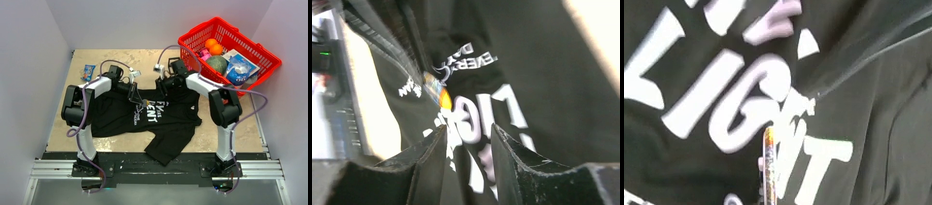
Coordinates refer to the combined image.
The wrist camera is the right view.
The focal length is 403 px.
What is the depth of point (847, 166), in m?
0.274
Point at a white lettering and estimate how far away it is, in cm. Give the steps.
Location: (714, 93)
Endpoints: (694, 84), (713, 99)
Size in the image = √((713 − 694)² + (99 − 84)²) = 24 px
Actual size ≈ 1.2 cm
Distance = focal length × actual size / size in the image = 403 × 1.2 / 24 = 20.1 cm
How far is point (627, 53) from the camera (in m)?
0.157
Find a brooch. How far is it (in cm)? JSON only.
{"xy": [768, 163], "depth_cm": 14.6}
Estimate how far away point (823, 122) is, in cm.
25.8
